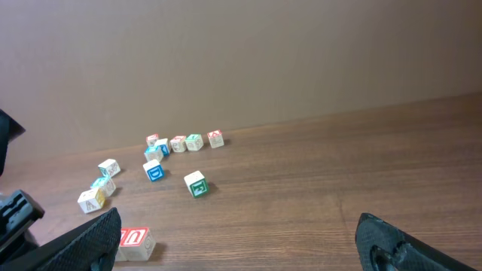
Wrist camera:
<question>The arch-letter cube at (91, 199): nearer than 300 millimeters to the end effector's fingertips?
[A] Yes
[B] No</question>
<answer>[B] No</answer>
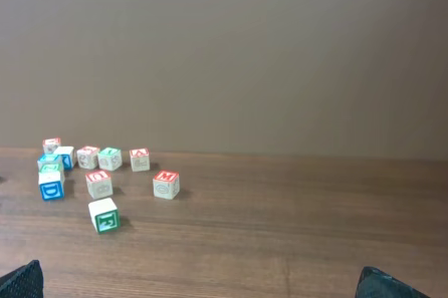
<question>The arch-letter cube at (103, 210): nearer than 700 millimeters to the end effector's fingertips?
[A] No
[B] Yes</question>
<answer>[B] Yes</answer>
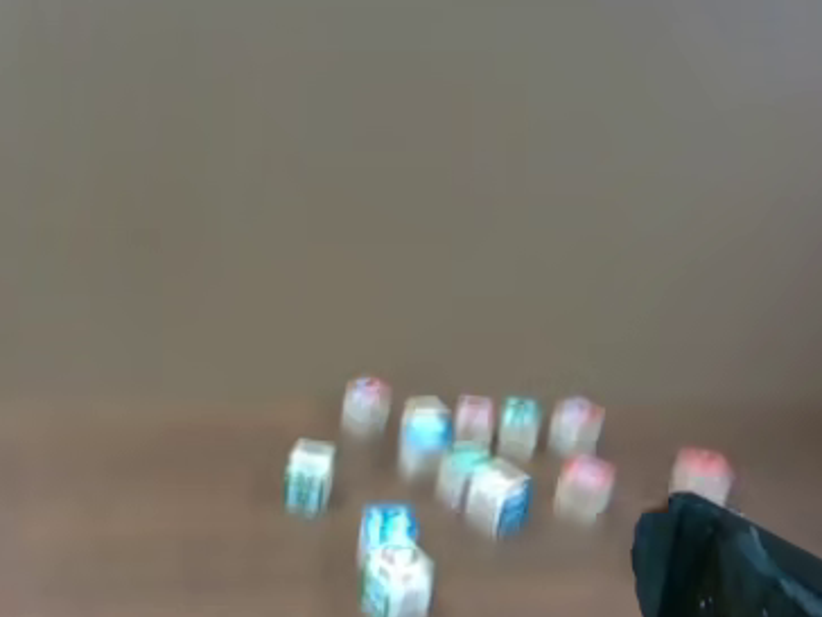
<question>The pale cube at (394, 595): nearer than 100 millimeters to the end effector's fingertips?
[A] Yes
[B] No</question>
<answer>[B] No</answer>
